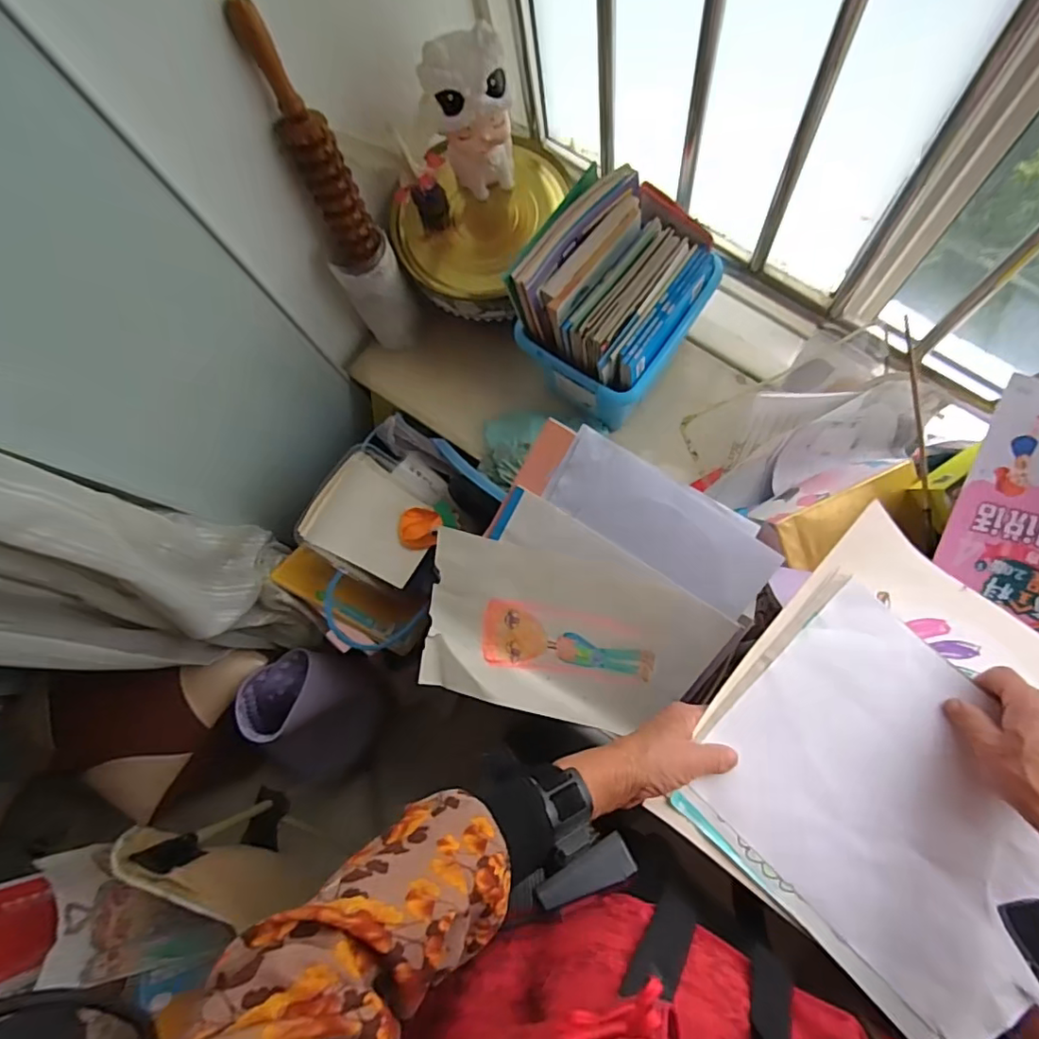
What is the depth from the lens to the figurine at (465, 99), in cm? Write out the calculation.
Opposite edges: (453, 31), (482, 201)
Actual size across the view ≈ 21.5 cm
Apparent size = √((482 − 453)² + (201 − 31)²) = 172 px
Focal length ≈ 560 px
Depth = focal length × actual size ÷ apparent size = 560 × 21.5 ÷ 172 = 70.0 cm
